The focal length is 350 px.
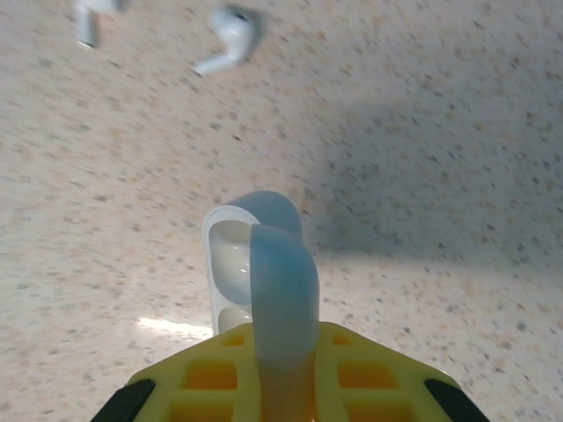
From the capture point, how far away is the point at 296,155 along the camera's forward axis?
0.509 ft

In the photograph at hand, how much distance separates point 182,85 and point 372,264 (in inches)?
4.76

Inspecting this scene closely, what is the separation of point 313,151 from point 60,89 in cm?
13.4

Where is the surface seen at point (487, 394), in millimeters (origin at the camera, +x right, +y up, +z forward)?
(89, -78, 148)

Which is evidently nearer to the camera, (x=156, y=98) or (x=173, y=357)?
(x=173, y=357)

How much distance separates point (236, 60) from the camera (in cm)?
15.2

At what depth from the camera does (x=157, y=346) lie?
0.574 ft

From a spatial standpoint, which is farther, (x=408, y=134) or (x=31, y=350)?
(x=31, y=350)

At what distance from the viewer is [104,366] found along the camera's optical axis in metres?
0.181

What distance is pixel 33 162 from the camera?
180mm

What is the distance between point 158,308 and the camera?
0.173 meters

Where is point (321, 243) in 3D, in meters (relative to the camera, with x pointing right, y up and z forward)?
(0.018, -0.013, 0.156)

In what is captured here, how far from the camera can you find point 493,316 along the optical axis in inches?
5.73

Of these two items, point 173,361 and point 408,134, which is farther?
point 408,134

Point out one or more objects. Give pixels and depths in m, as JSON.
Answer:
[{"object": "open case", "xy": [255, 264], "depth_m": 0.067}]

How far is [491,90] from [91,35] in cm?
18.3

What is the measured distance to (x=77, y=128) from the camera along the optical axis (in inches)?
6.85

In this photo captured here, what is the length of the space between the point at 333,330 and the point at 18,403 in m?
0.211
